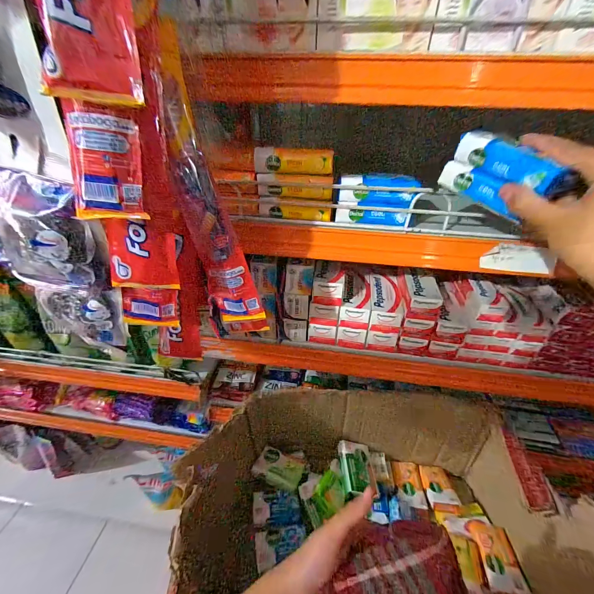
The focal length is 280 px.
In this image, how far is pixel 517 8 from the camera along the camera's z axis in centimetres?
20.7

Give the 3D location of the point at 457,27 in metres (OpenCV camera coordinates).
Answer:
(0.126, -0.211, 0.217)

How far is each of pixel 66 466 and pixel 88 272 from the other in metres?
0.999

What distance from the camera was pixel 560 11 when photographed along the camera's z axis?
20.5cm

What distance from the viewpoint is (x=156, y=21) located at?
168 mm

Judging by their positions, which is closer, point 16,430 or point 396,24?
point 396,24

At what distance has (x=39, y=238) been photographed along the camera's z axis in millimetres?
195

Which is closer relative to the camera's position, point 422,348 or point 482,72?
point 482,72

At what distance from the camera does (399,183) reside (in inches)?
11.63

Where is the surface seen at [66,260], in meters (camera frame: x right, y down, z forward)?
(-0.173, -0.027, 0.207)

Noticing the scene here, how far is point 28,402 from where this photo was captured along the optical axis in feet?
2.259

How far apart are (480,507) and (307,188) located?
588 mm

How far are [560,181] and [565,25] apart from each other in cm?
11.7

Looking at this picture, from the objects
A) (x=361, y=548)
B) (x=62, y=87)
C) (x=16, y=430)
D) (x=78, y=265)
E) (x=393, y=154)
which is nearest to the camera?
(x=62, y=87)

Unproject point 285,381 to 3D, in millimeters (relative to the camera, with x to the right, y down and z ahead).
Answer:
(-25, 184, 601)

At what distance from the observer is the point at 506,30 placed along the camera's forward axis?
21.5 cm

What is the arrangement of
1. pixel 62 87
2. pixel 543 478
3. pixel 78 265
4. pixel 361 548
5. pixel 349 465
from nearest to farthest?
pixel 62 87
pixel 78 265
pixel 361 548
pixel 543 478
pixel 349 465

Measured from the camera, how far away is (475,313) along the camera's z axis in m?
0.370

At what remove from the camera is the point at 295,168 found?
0.982 ft

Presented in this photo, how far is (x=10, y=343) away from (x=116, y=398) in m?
0.228

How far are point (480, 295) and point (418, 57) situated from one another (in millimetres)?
278

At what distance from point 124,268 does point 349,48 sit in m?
0.254

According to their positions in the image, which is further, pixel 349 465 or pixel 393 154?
pixel 349 465
